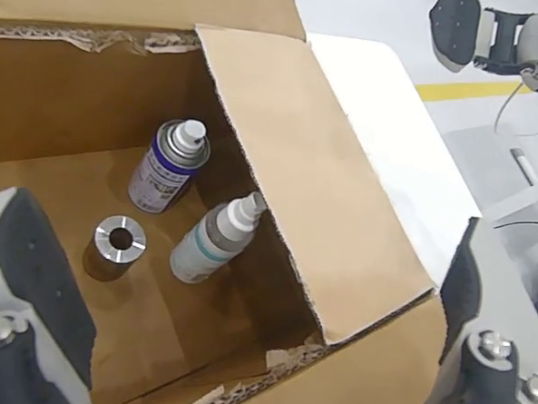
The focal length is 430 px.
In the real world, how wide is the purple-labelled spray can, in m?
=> 0.041 metres.
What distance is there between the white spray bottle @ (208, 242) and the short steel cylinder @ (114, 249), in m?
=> 0.070 metres.
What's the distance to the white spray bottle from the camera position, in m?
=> 0.329 metres.
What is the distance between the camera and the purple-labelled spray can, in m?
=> 0.336 metres.
